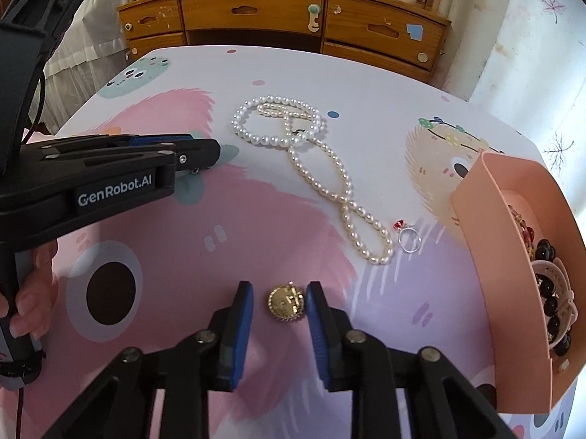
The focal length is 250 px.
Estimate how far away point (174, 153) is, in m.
0.097
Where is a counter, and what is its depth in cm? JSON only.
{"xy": [204, 236], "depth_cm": 14.7}
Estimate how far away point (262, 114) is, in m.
0.205
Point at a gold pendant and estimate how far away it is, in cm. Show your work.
Pixel: (286, 303)
Edges: (280, 285), (292, 321)
Apparent size = sqrt((292 - 280)^2 + (321 - 285)^2) = 38 px
Real size: about 2.0 cm
Depth = focal length * real size / apparent size = 250 * 2.0 / 38 = 13.2 cm
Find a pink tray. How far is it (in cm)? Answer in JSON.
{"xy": [479, 203], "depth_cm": 12.8}
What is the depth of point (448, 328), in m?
0.116
